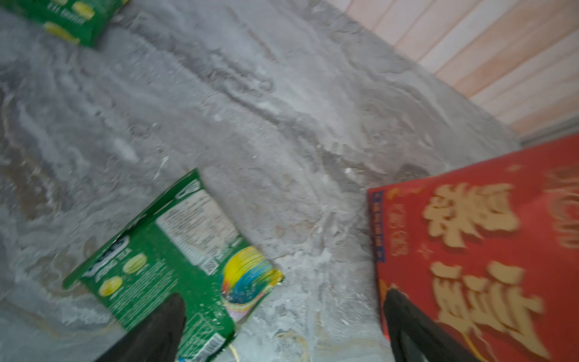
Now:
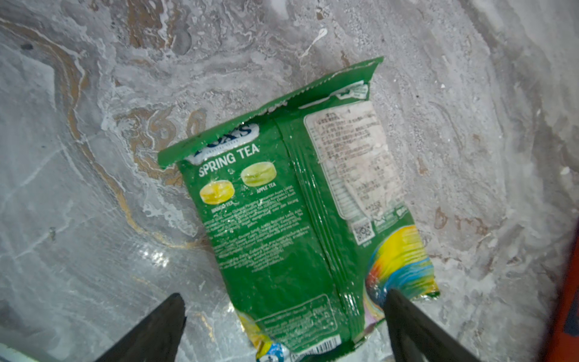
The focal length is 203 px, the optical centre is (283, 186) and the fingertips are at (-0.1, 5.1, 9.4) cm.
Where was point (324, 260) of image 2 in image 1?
[191, 294]
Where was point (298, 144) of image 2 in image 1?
[155, 236]
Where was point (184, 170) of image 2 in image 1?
[87, 282]
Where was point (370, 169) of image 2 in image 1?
[206, 229]
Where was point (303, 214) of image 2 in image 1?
[172, 272]
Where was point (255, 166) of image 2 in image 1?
[131, 260]
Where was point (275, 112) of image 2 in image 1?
[138, 223]
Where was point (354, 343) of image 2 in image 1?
[233, 334]
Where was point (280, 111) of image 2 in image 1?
[142, 220]
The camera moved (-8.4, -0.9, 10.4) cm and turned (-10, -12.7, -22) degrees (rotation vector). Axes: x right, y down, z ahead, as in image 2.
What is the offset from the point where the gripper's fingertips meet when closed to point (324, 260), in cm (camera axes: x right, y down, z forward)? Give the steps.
Same point in image 1: (191, 294)
Lens distortion: small
Corrected for the turn = (191, 294) rotated by (10, 12.7, 22) degrees = (221, 218)
Parallax in x = 221 - 324 = -103 px
Pixels from centre = 221 - 283 = -62 px
Depth = (focal length × move right - pixels from centre × move ahead) / parallax = (203 × (-8.4) - (-62) × 10.4) / (-103) = (-1705.2 - (-644.8)) / (-103) = -1060.4 / (-103) = 10.3 cm
Right of the camera ≈ 2.0 cm
Down from the camera ≈ 3.5 cm
From the fingertips = (right, down, depth) - fingertips = (2.0, 3.5, 10.3) - (-0.1, 5.1, 9.4) = (2.1, -1.6, 0.9) cm
Would closing now pinch that exact spot? maybe
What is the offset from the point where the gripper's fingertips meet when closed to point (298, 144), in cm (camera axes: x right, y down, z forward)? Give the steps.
Same point in image 1: (155, 236)
Lens distortion: small
Corrected for the turn = (155, 236) rotated by (10, 12.7, 22) degrees = (209, 160)
Parallax in x = 209 - 298 = -89 px
Pixels from centre = 209 - 283 = -74 px
Depth = (focal length × move right - pixels from centre × move ahead) / parallax = (203 × (-8.4) - (-74) × 10.4) / (-89) = (-1705.2 - (-769.6)) / (-89) = -935.6 / (-89) = 10.5 cm
Right of the camera ≈ 0.8 cm
Down from the camera ≈ -2.0 cm
From the fingertips = (right, down, depth) - fingertips = (0.8, -2.0, 10.5) - (-0.1, 5.1, 9.4) = (0.9, -7.1, 1.1) cm
Would closing now pinch that exact spot? no
